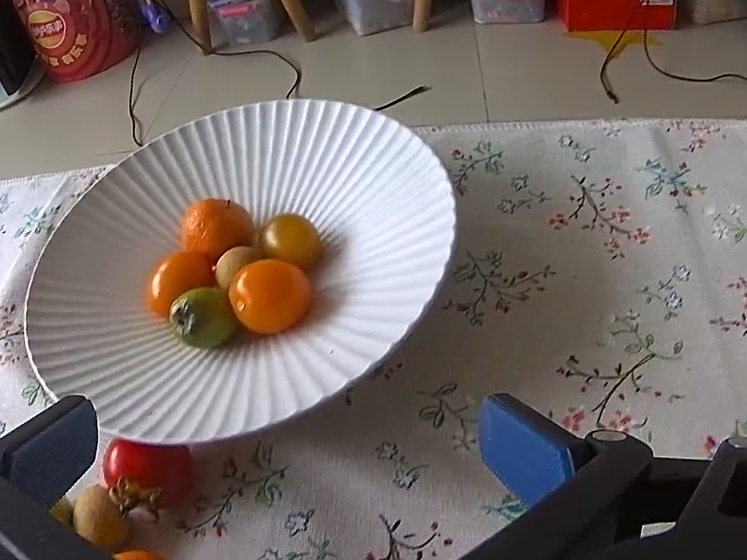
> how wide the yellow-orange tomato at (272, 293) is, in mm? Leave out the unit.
35
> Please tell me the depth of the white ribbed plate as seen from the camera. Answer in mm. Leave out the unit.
319
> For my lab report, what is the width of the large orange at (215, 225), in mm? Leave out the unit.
36
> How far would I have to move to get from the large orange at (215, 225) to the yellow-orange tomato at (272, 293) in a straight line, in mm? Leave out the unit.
55
